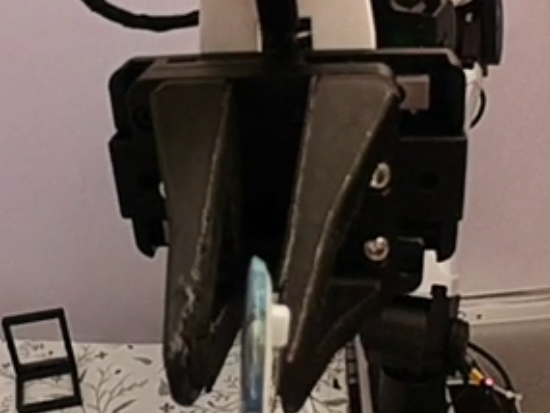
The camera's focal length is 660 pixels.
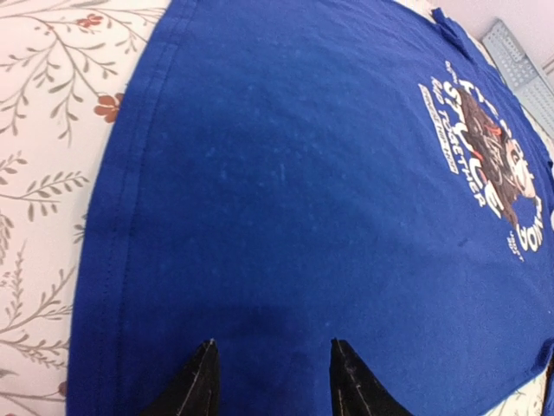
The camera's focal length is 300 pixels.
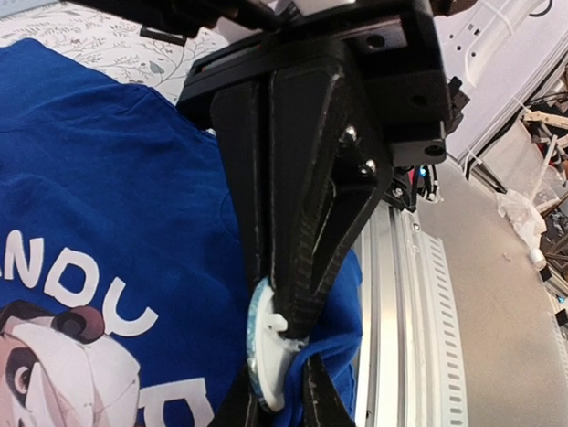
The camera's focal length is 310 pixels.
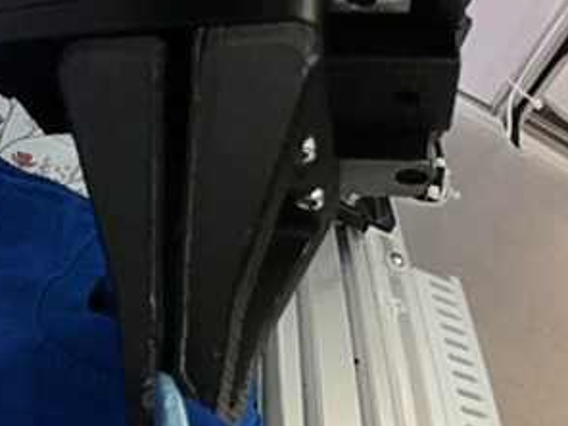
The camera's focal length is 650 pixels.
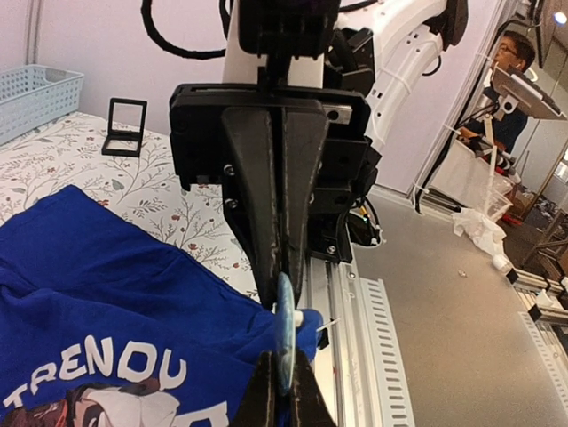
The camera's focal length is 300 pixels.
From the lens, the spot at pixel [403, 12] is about 0.255 meters away.
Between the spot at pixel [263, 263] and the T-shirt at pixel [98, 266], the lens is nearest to the spot at pixel [263, 263].
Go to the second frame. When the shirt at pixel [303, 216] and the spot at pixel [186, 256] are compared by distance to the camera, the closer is the spot at pixel [186, 256].
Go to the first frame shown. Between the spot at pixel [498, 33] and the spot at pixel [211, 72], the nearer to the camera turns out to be the spot at pixel [211, 72].
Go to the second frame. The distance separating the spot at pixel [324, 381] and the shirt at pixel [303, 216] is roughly 0.073 meters.
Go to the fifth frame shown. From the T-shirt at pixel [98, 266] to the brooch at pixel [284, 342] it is 0.268 meters.
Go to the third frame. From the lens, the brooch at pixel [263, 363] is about 0.073 meters away.
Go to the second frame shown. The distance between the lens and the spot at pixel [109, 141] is 0.110 meters.
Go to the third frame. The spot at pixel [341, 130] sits 0.085 meters from the camera.
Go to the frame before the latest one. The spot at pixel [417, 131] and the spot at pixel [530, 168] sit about 0.523 meters from each other.
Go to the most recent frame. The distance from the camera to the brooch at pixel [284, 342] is 0.079 meters.
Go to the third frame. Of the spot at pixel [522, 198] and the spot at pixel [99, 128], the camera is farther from the spot at pixel [522, 198].
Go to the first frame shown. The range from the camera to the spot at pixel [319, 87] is 0.155 meters.
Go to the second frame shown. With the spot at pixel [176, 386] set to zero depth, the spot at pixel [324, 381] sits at 0.042 meters.
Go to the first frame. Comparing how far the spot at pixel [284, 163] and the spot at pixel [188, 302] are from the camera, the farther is the spot at pixel [284, 163].
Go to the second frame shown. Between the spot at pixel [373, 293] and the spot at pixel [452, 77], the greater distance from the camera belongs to the spot at pixel [452, 77].
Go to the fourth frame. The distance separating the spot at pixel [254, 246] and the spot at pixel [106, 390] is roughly 0.115 meters.
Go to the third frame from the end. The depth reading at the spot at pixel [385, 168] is 0.118 meters.
